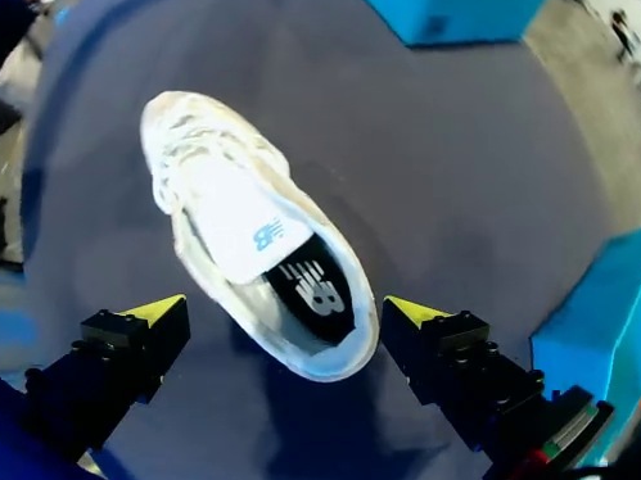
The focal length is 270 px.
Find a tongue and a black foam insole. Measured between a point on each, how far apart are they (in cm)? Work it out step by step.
Tongue: at (247, 234), depth ≈ 16.6 cm
Black foam insole: at (310, 271), depth ≈ 20.1 cm
Difference across the image ≈ 5.4 cm
Depth difference = 20.1 - 16.6 = 3.5 cm
Distance = √(difference across the image² + depth difference²) = √(5.4² + 3.5²) = 6.4 cm
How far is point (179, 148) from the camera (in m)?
0.18
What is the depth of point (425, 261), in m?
0.24
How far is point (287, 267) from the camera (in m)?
0.20
